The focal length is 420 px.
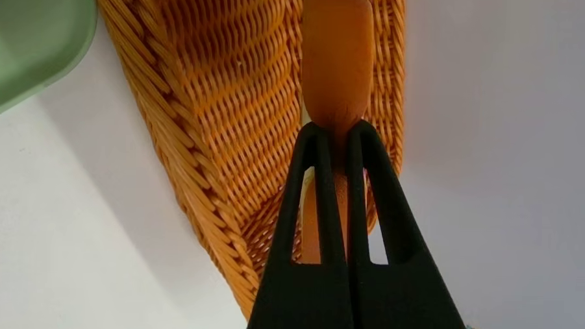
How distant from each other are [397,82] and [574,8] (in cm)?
11.7

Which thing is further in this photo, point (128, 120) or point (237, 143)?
point (237, 143)

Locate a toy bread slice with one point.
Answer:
(336,43)

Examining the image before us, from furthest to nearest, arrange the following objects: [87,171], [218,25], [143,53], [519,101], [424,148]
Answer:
[424,148]
[519,101]
[218,25]
[87,171]
[143,53]

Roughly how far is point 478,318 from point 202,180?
399 millimetres

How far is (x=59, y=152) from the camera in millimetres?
209

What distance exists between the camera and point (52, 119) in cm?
20.1

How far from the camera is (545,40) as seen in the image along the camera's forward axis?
0.791 ft

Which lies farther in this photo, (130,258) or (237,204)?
(237,204)

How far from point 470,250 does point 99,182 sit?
0.324m

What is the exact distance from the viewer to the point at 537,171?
0.299m

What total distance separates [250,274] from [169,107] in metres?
0.110

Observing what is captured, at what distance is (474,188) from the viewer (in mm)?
345

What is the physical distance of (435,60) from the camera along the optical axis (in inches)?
11.54

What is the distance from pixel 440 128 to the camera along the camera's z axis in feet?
1.078

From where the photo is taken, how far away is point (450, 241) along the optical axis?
0.404 meters

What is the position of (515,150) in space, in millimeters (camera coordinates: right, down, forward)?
(160, -10, 298)

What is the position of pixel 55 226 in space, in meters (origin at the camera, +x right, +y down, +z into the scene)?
(-0.123, 0.032, 0.220)
